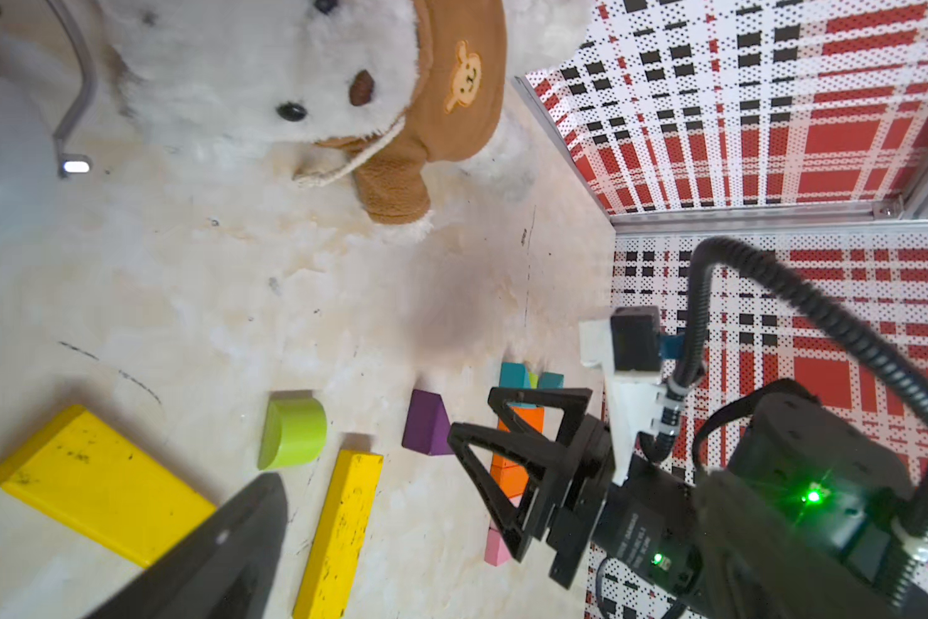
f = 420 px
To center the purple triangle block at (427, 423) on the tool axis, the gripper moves 4.8 centimeters to the left and 16.7 centimeters down.
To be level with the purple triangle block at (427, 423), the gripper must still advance 17.4 centimeters.
